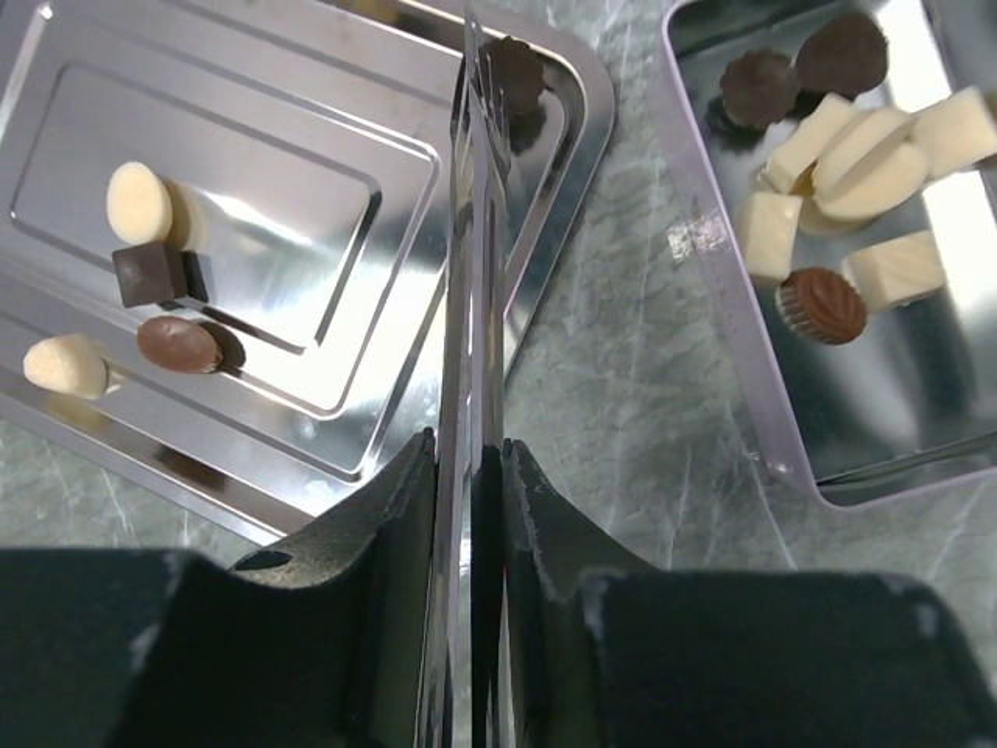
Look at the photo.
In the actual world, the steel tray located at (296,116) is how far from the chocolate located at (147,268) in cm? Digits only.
9.8
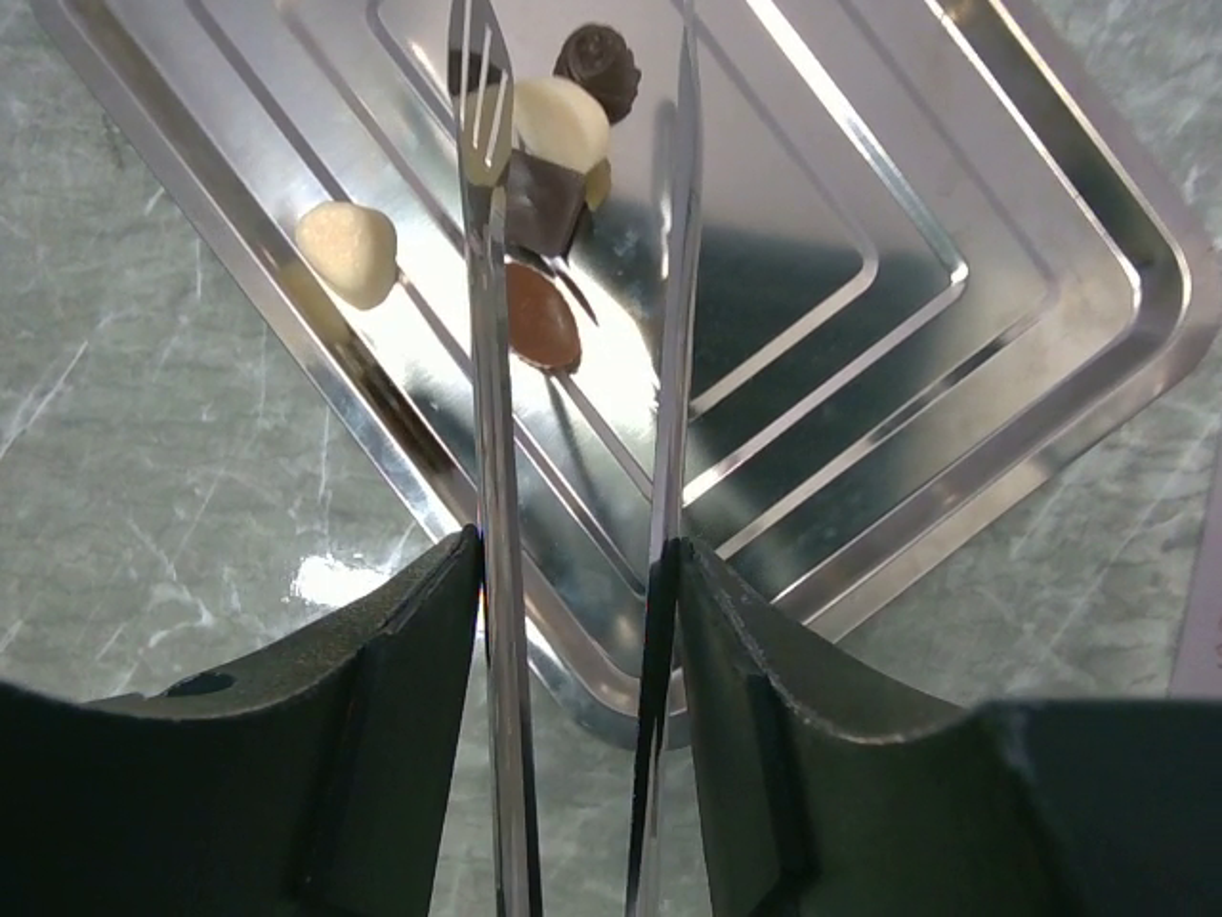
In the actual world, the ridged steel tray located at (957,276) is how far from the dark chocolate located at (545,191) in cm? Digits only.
14.0
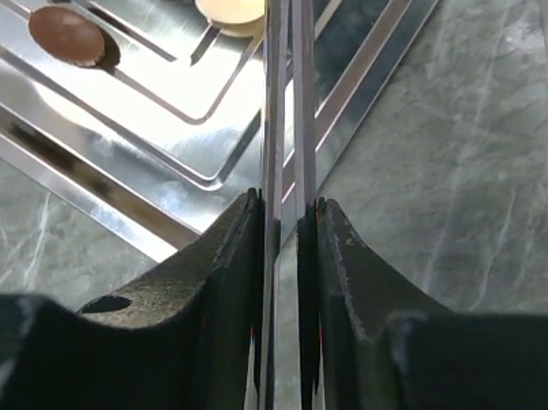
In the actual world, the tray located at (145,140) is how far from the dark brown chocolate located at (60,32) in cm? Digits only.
6.6
